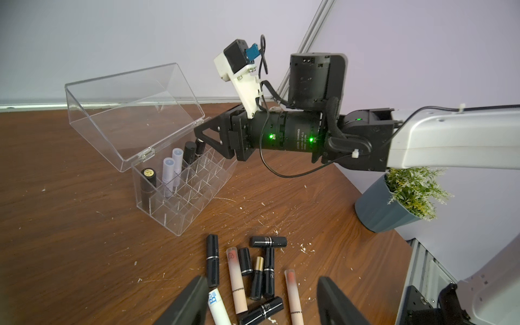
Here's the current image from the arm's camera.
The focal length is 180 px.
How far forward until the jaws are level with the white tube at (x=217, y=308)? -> 8.9 centimeters
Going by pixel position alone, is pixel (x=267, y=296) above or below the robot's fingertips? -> below
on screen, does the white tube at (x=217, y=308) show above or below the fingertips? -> below
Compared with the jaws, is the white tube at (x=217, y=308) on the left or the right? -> left
